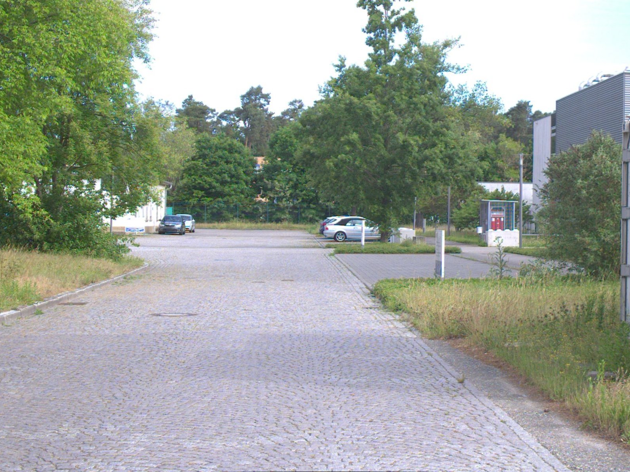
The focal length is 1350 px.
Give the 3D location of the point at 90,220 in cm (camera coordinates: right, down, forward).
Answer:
(-616, -42, 3702)

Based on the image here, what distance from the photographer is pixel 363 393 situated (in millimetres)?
11356

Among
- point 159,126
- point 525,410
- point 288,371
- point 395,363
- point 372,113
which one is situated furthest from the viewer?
point 372,113

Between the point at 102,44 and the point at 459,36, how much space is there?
38773mm

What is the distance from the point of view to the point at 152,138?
37486 mm

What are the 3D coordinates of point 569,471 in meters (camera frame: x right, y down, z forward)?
(1.50, 1.38, 7.97)

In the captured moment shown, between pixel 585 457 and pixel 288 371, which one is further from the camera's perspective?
pixel 288 371

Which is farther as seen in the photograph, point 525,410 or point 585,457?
point 525,410

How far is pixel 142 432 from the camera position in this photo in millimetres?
9301

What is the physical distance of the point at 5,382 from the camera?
40.4 feet

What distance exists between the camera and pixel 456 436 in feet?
30.2

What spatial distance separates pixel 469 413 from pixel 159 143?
2753cm

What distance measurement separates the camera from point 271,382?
470 inches

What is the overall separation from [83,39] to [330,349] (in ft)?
51.6

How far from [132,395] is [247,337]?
5179mm

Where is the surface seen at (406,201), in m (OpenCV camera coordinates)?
(4.50, -1.70, 65.96)

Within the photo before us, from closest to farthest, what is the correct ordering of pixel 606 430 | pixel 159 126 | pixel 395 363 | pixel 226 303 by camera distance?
pixel 606 430 → pixel 395 363 → pixel 226 303 → pixel 159 126

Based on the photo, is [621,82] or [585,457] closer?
[585,457]

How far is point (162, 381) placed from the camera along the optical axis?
39.9 ft

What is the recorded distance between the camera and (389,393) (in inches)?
449

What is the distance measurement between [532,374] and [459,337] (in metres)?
3.98

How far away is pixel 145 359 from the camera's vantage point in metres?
13.8

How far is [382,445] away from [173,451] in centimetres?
136
